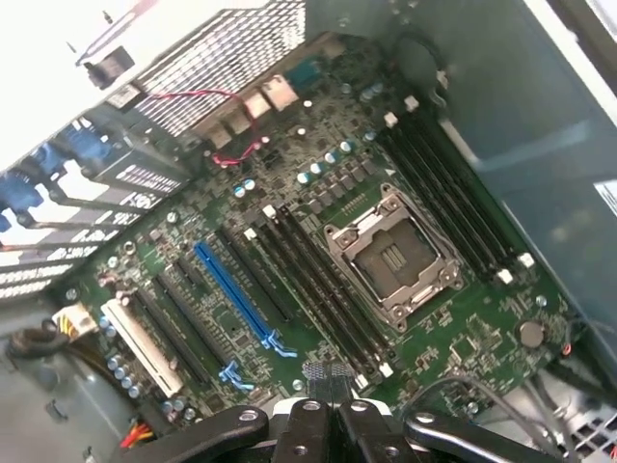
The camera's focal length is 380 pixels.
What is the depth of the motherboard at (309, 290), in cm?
30.3
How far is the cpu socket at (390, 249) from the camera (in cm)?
29.9
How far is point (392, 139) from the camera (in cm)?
30.1
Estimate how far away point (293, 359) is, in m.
0.30
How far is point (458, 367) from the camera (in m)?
0.30
